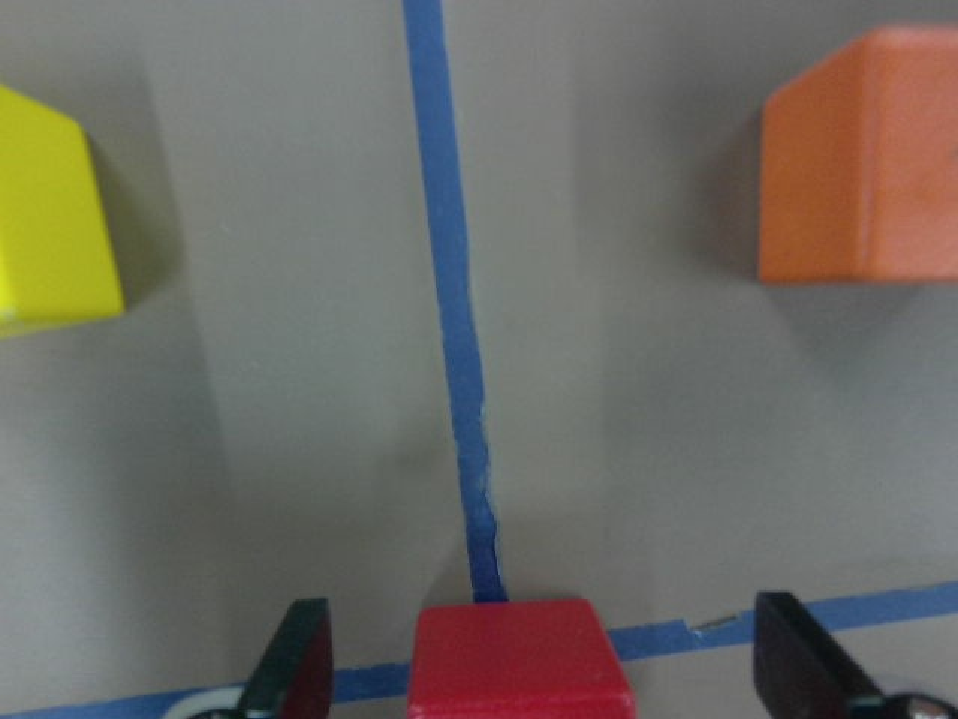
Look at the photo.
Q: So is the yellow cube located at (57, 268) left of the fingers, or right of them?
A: Left!
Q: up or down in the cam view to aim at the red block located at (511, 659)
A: The gripper should go down.
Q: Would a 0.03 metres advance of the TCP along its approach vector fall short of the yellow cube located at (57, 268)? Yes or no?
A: No
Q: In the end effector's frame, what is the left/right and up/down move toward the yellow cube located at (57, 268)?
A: Move 0.113 metres left and 0.079 metres up.
